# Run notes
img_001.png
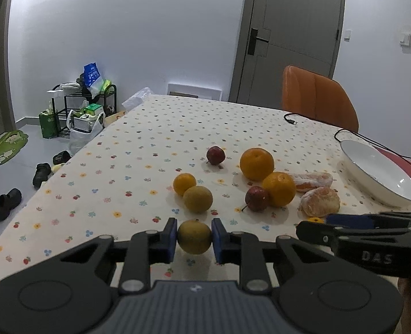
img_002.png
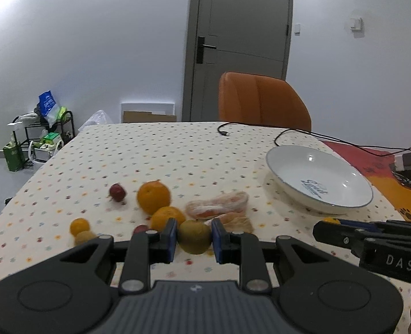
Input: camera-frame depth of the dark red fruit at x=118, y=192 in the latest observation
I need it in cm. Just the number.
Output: 26.1
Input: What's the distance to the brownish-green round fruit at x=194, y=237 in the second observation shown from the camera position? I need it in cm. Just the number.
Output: 12.7
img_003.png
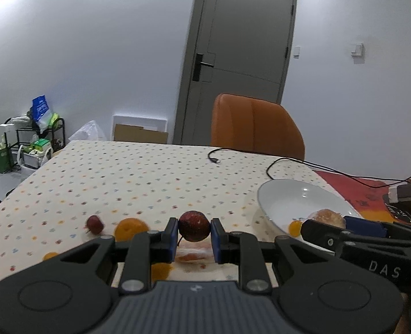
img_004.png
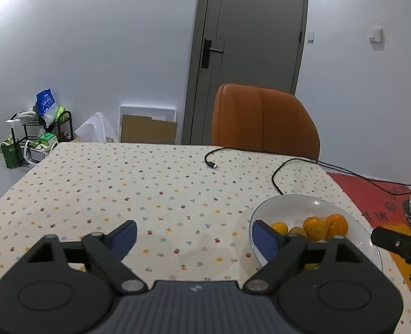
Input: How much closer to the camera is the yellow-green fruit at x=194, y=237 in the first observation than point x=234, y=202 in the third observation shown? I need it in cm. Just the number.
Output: 23.3
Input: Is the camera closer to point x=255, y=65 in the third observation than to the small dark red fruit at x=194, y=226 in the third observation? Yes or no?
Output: No.
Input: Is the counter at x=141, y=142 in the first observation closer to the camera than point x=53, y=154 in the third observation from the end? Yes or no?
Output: Yes.
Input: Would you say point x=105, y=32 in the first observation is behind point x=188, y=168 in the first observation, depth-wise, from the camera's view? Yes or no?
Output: Yes.
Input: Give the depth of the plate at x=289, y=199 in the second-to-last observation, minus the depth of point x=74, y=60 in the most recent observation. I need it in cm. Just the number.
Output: -96.0
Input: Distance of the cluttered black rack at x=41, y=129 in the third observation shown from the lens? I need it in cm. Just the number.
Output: 132.6
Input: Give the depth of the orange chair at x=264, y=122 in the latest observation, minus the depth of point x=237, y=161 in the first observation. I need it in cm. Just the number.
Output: 40.3
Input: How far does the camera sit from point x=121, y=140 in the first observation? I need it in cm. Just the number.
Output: 30.4
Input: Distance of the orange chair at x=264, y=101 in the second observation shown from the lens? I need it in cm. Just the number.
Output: 80.2
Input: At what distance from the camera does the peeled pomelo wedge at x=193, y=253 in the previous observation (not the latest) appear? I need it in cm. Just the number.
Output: 22.2
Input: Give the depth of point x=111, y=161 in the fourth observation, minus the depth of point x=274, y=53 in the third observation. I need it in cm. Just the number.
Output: -117.3
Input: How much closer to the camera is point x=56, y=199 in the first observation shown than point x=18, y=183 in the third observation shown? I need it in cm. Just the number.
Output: 113.9
